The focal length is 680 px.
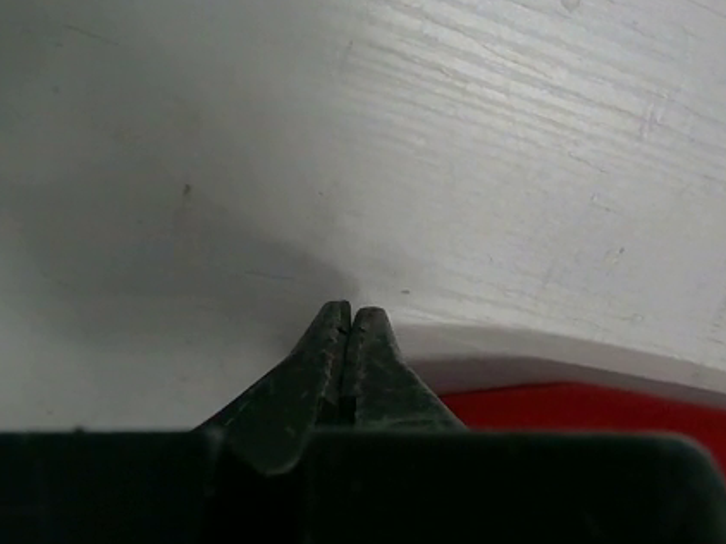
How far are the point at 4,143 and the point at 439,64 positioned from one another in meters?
0.09

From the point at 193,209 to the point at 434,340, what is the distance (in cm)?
6.6

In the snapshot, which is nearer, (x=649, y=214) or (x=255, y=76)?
(x=255, y=76)

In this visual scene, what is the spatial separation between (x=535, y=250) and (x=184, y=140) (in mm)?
85

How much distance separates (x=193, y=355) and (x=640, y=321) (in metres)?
0.11

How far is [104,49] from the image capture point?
0.14 metres

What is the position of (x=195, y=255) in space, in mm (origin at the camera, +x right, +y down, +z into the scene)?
(-38, -4, 155)

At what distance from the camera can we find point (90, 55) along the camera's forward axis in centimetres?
13.7

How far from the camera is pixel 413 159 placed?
0.498 feet

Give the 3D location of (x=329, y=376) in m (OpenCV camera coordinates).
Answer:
(-0.005, 0.015, 0.102)

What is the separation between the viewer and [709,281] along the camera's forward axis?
17.1 cm

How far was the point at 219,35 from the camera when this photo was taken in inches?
5.44

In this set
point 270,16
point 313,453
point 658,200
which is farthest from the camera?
point 658,200

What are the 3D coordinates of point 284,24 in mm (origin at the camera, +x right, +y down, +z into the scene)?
(-16, -51, 139)

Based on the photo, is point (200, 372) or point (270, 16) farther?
point (200, 372)

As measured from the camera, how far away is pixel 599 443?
3.5 centimetres

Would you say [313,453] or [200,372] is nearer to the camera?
[313,453]

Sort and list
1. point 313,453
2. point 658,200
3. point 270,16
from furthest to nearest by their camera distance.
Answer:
point 658,200 → point 270,16 → point 313,453

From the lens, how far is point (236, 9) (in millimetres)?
137

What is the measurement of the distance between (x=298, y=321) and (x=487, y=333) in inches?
1.86

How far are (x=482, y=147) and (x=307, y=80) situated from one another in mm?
42

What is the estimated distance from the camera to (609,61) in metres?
0.15

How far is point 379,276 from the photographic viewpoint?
0.529ft
